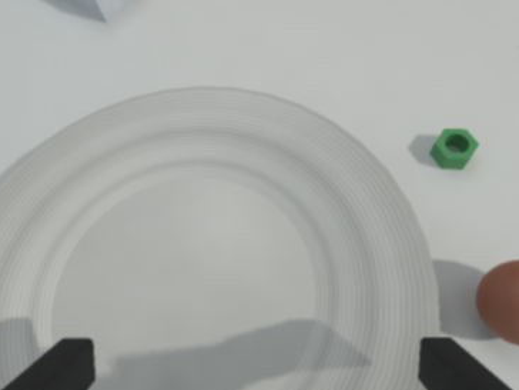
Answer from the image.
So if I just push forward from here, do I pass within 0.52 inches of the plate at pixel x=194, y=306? no
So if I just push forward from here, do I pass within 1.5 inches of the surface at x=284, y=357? yes
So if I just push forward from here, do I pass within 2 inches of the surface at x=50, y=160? no
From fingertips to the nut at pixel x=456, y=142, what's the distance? Something like 5.3 inches.
